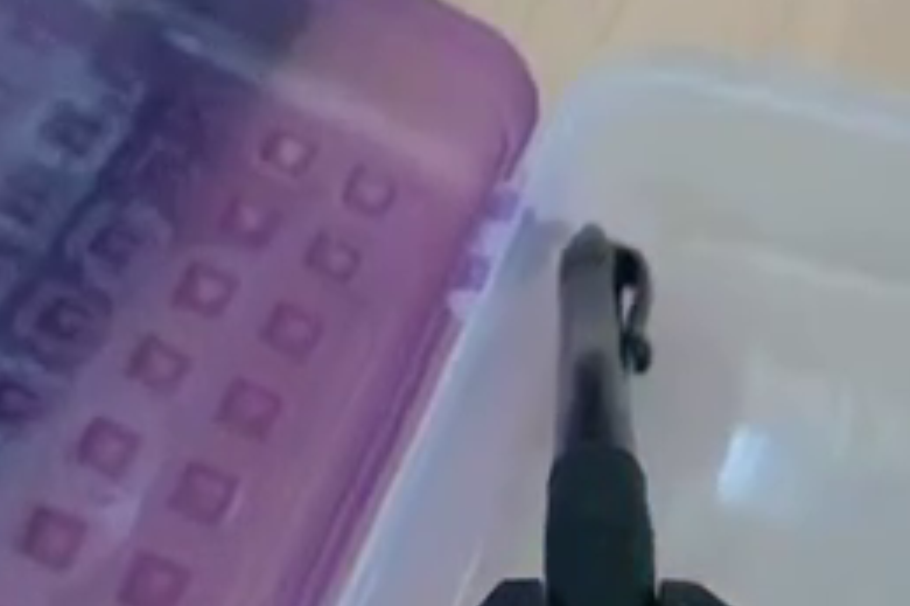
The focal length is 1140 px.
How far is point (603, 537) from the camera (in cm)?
11.0
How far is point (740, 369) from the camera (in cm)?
19.5
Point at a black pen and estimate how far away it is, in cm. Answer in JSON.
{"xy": [593, 558], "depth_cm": 10.7}
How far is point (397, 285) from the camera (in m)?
0.199
